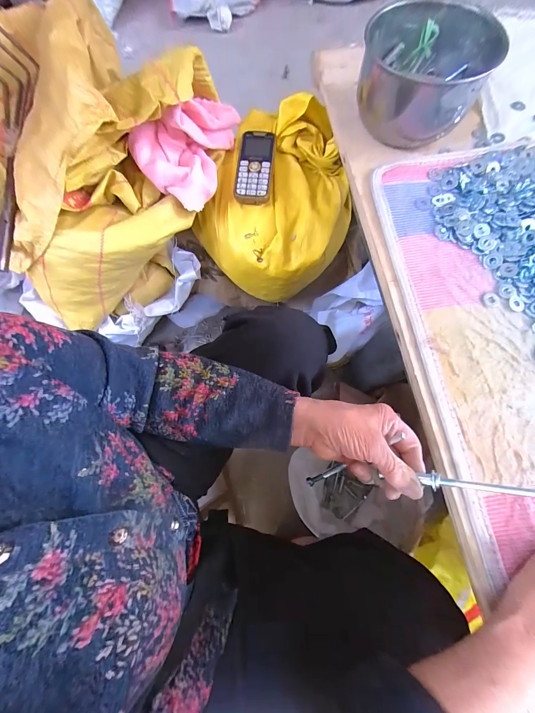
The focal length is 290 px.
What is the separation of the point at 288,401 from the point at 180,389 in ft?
0.390

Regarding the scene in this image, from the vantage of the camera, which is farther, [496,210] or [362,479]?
[496,210]

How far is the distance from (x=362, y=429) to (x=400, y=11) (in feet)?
1.860

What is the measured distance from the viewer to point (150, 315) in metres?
0.578

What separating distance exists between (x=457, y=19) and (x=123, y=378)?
2.090 feet

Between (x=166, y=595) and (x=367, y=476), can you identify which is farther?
(x=367, y=476)

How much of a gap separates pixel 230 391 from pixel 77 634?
0.665ft

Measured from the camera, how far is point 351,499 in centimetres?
71.6

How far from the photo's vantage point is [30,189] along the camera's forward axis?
36.9 centimetres

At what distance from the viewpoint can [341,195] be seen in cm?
49.4

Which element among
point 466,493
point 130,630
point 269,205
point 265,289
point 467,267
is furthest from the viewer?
point 265,289

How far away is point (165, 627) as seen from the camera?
0.231 meters

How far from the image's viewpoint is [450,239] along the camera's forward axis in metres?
0.365

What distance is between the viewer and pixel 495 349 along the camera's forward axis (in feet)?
1.050

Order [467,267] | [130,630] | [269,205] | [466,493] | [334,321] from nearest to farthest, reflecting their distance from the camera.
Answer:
[130,630] < [466,493] < [467,267] < [269,205] < [334,321]

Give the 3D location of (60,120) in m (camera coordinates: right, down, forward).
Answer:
(-0.244, -0.278, 0.336)

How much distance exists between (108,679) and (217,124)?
631 millimetres

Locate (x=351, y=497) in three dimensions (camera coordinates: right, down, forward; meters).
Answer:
(0.210, 0.355, 0.716)

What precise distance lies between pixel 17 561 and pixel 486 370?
417 mm

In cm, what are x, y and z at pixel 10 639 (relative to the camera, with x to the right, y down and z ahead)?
(-12.7, 14.0, 14.1)

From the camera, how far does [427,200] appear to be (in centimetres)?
37.8

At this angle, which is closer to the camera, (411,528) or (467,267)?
(467,267)

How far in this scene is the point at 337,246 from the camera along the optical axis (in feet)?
1.696
